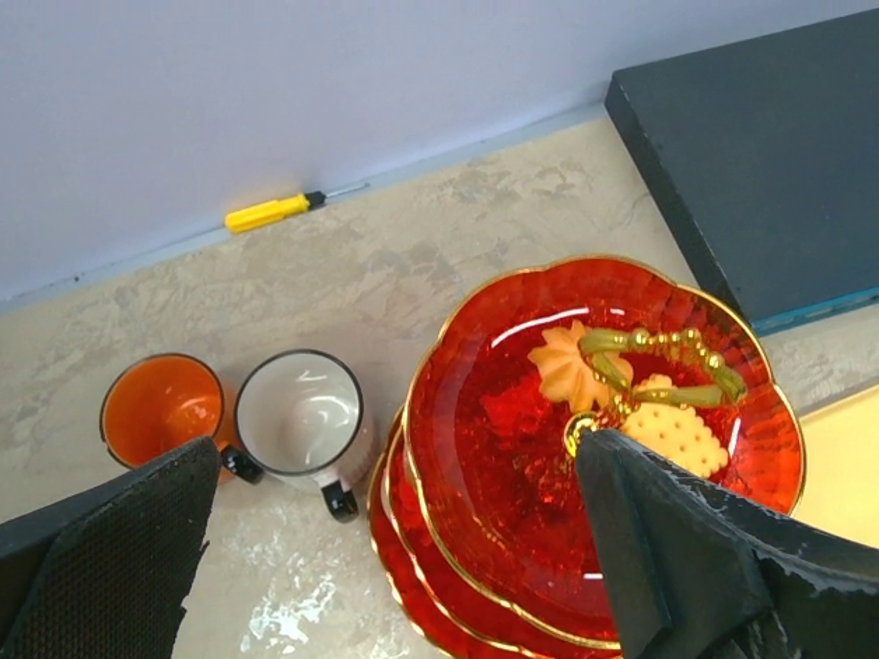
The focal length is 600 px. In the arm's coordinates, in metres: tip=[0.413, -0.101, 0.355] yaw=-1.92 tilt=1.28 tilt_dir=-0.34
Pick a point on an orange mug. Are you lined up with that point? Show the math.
Orange mug: at (160, 407)
Going straight down, the gripper lands at: (427, 512)
Offset right in the picture: about -0.215 m
Offset up in the picture: about 0.112 m
Picture right, in the arm's axes = (cos(yaw), sin(yaw)) = (cos(-1.92), sin(-1.92)) = (-0.342, -0.940)
Picture up, in the arm's axes = (-sin(yaw), cos(yaw)) = (0.940, -0.342)
Move = offset right * picture right + offset up * picture up = -0.215 * (-0.342, -0.940) + 0.112 * (0.940, -0.342) = (0.179, 0.164) m
Target = tip + move = (0.413, -0.101) + (0.179, 0.164) = (0.592, 0.063) m
Length of the move = sqrt(0.179^2 + 0.164^2) = 0.243 m
Lined up (within 0.02 m)? 0.243 >= 0.02, so no
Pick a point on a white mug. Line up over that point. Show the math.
White mug: at (303, 414)
Going straight down, the gripper lands at: (427, 512)
Offset right in the picture: about -0.117 m
Offset up in the picture: about 0.122 m
Picture right, in the arm's axes = (cos(yaw), sin(yaw)) = (cos(-1.92), sin(-1.92)) = (-0.342, -0.940)
Picture up, in the arm's axes = (-sin(yaw), cos(yaw)) = (0.940, -0.342)
Move = offset right * picture right + offset up * picture up = -0.117 * (-0.342, -0.940) + 0.122 * (0.940, -0.342) = (0.155, 0.068) m
Target = tip + move = (0.413, -0.101) + (0.155, 0.068) = (0.568, -0.033) m
Length of the move = sqrt(0.155^2 + 0.068^2) = 0.169 m
Already lined up (within 0.02 m)? 0.169 >= 0.02, so no
